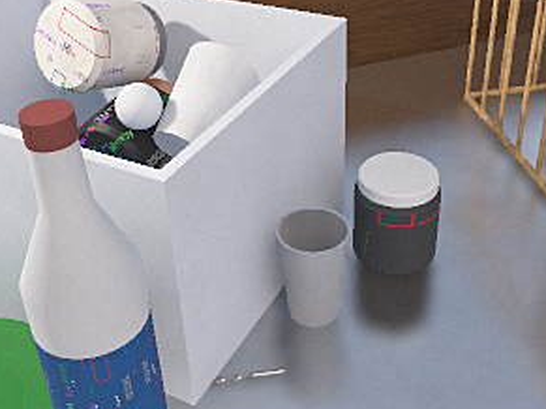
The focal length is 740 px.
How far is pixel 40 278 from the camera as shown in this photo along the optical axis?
438 millimetres

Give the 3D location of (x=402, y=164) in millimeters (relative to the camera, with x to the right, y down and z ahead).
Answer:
(124, -40, 716)

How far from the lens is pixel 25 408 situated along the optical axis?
61.4cm

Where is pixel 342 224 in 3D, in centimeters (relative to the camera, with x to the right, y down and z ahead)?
(6.0, 1.6, 65.7)

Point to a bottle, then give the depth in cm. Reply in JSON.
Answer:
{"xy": [92, 321], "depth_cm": 44.5}

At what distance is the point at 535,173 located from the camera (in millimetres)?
840

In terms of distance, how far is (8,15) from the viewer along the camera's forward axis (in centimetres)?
82.8

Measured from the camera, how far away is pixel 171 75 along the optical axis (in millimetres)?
830

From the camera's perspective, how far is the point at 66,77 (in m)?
0.690

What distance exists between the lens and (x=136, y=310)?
466 mm

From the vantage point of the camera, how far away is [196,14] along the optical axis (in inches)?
30.12
